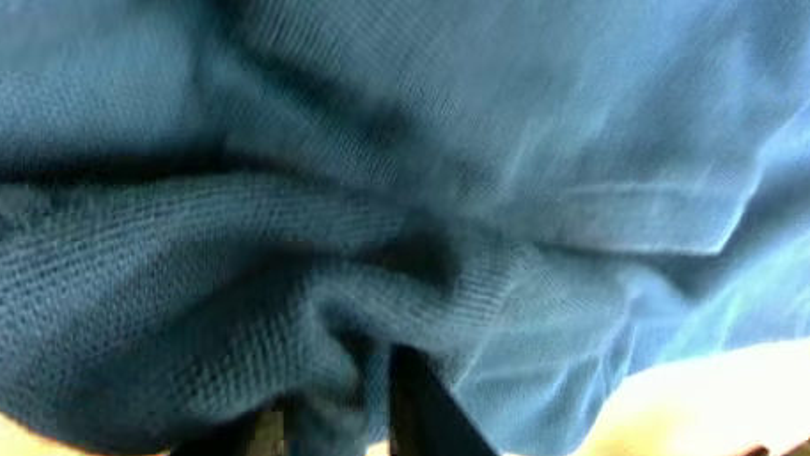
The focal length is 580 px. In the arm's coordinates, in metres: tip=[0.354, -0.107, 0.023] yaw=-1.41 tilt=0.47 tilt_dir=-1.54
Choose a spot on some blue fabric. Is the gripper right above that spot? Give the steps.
Blue fabric: pixel (341, 378)
Where the gripper would land: (336, 368)
Error right in the image ≈ 0.001 m
Error up in the image ≈ 0.000 m
Image right, in the arm's axes = (cos(yaw), sin(yaw)) = (cos(-1.41), sin(-1.41)) = (0.160, -0.987)
Image up, in the arm's axes = (-sin(yaw), cos(yaw)) = (0.987, 0.160)
Move = error right × image right + error up × image up = 0.001 × (0.160, -0.987) + 0.000 × (0.987, 0.160) = (0.000, -0.001) m
New position = tip + move = (0.354, -0.107) + (0.000, -0.001) = (0.354, -0.108) m
Length of the move = √(0.000² + (-0.001)²) = 0.001 m
Lined up (within 0.02 m)? 0.001 < 0.02, so yes
